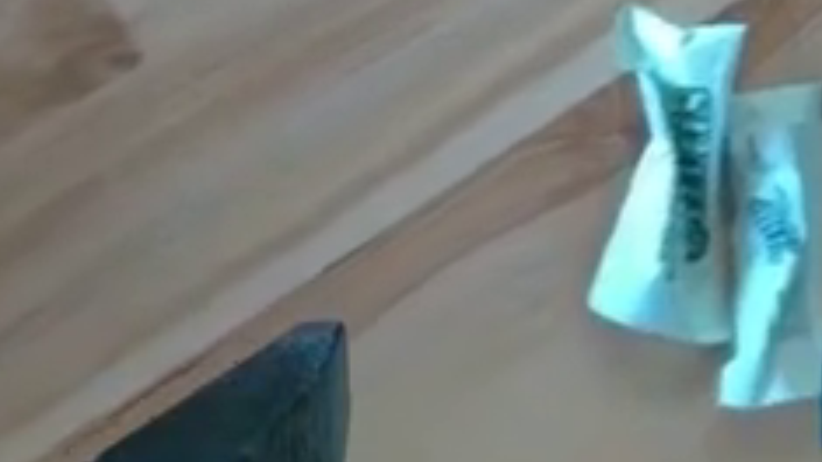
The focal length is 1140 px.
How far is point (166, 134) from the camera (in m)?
0.181
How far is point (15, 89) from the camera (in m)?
0.172
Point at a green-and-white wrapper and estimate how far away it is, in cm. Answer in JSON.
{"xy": [666, 267], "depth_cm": 20.9}
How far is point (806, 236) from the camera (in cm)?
21.9
